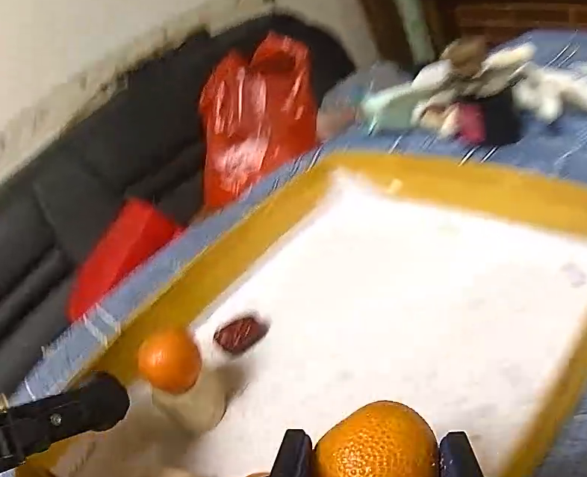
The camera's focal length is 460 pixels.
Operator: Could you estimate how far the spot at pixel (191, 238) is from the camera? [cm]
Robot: 39.7 centimeters.
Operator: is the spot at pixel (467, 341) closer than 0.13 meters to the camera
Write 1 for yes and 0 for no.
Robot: 0
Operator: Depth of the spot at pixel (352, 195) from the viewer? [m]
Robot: 0.351 meters.
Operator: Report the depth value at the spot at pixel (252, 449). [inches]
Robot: 8.2 inches.
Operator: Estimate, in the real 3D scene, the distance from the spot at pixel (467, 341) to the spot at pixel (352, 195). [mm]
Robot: 168 millimeters.
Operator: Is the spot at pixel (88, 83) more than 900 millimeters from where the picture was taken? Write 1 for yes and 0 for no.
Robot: 1
